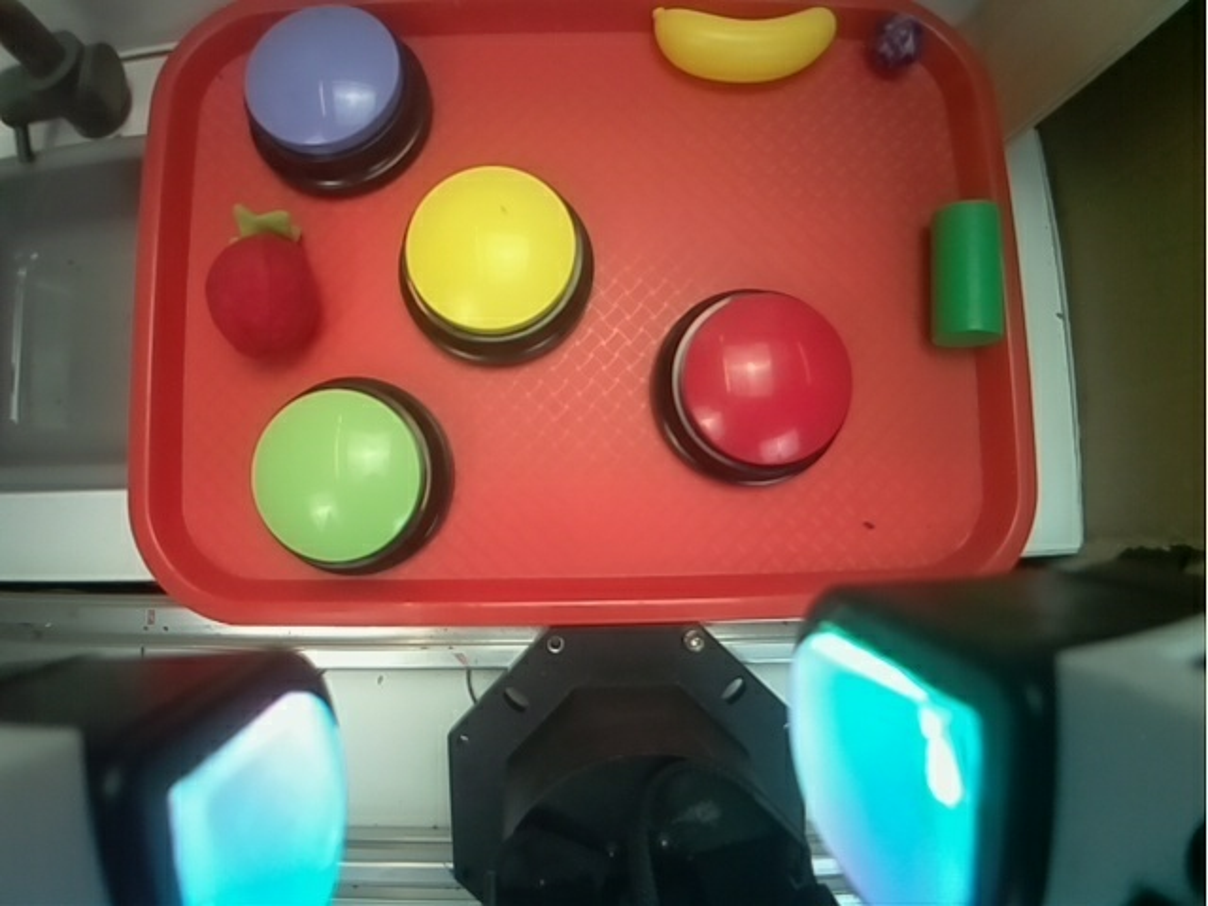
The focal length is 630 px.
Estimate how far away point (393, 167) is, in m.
0.280
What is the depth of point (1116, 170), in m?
0.259
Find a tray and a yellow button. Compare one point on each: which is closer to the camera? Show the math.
Tray: at (803, 184), depth ≈ 29.3 cm
Yellow button: at (493, 244), depth ≈ 24.9 cm
Compare the depths: 24.9 < 29.3
Closer to the camera: yellow button
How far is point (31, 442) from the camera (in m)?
0.282
